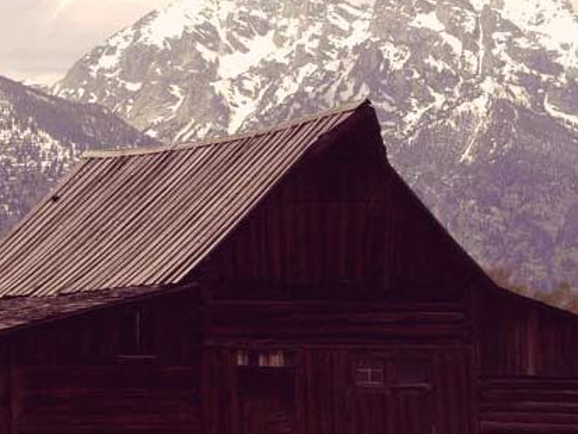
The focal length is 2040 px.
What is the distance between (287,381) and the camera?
4777cm

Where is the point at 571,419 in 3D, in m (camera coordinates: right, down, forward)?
(6.91, 4.94, 49.93)

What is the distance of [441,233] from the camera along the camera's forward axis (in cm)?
4898

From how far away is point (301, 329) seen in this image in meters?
47.8

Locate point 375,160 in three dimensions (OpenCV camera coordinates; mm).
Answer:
(2066, -1350, 48614)

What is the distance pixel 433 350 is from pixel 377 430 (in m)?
2.41

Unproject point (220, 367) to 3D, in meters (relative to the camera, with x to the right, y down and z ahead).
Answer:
(-1.58, 3.47, 46.94)

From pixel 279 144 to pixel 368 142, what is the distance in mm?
3103

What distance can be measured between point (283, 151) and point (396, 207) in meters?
3.24

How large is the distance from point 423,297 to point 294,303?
331cm

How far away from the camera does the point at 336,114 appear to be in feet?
163

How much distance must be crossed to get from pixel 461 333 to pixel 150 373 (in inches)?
307

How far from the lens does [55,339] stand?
45.3 m

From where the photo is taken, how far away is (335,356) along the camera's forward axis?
4802 cm

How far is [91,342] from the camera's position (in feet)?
150

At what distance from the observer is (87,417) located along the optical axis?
45877 mm

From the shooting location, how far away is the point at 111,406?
4617 cm

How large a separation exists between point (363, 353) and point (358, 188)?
3.93m
